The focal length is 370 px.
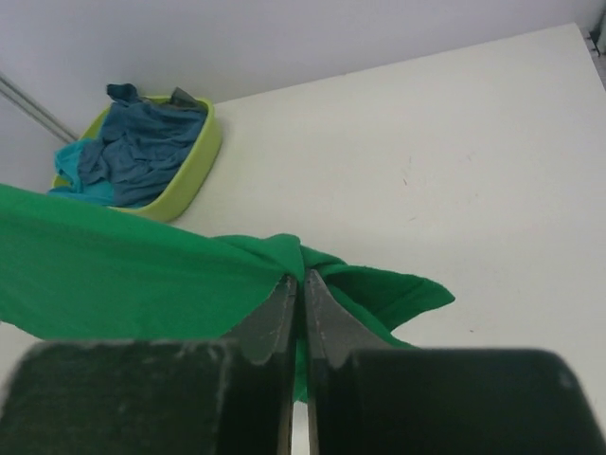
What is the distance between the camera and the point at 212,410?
31 mm

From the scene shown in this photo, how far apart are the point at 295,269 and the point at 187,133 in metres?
0.648

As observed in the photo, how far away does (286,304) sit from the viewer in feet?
0.337

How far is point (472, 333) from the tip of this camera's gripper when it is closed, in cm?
37.2

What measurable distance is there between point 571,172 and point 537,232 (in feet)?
0.358

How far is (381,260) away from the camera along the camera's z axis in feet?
1.744

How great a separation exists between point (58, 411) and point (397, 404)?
28 mm

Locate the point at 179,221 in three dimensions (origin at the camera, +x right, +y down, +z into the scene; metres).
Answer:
(-0.236, -0.018, 0.695)

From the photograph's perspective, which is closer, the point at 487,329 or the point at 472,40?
the point at 487,329

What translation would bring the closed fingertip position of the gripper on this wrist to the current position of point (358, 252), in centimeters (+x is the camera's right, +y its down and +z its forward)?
(8.0, 1.5, 40.0)

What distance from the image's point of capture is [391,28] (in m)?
0.659

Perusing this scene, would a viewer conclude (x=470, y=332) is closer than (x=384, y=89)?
Yes

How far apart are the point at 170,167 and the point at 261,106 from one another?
23.7 cm

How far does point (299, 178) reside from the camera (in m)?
0.656

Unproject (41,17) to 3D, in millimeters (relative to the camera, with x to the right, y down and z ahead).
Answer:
(-496, -399, 692)

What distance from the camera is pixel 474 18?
0.631m

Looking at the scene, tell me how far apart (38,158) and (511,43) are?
3.548 feet

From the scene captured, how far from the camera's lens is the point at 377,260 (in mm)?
533

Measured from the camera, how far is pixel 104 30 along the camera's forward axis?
70.5 centimetres

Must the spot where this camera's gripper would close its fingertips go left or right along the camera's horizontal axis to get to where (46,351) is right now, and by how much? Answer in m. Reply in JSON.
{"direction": "left", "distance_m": 0.023}

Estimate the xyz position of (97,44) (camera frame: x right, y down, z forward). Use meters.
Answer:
(-0.414, -0.371, 0.732)

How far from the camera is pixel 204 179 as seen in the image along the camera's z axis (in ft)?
2.371

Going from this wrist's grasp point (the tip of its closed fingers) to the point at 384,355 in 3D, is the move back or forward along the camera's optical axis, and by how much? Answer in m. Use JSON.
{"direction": "back", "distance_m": 0.116}

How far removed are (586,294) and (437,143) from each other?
299 mm
